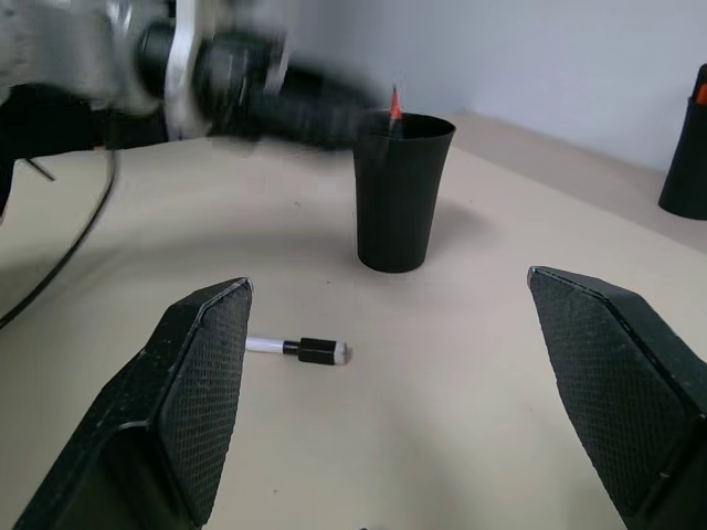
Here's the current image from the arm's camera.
Prompt: Checking: how far is point (402,250) from my camera right now (centimeters)? No need to be exact.
Response: approximately 36cm

Prompt: Checking: how far is point (138,379) from my camera right now (centimeters)? No need to be exact.
Response: approximately 6cm

Prompt: Checking: how far is point (593,320) from my camera right now (centimeters)? No need to be exact.
Response: approximately 8cm

Prompt: Checking: how far is point (618,320) from my camera right now (centimeters)? No need to be exact.
Response: approximately 7cm

Prompt: Checking: how far is point (662,496) from my camera right now (centimeters)? No need to be exact.
Response: approximately 6cm

Prompt: Checking: how far is point (161,358) from my camera right now (centimeters)? No need to be exact.
Response: approximately 7cm

Prompt: i need the depth for point (166,366)
Answer in centimeters. No need to be exact.
Response: approximately 6cm

Prompt: Judging from the image, how far is point (662,496) from point (593,320) (centimeters)? No need to be exact.
Response: approximately 3cm

